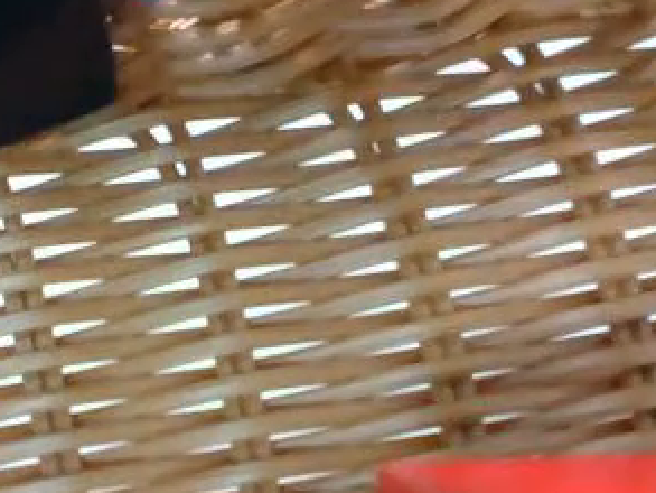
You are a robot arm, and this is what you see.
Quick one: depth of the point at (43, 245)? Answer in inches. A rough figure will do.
It's 7 in away.
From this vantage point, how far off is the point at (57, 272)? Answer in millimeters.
It's about 184 mm away.
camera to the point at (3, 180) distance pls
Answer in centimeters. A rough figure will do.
It's about 19 cm away.
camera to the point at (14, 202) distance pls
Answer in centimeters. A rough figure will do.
Its depth is about 19 cm.
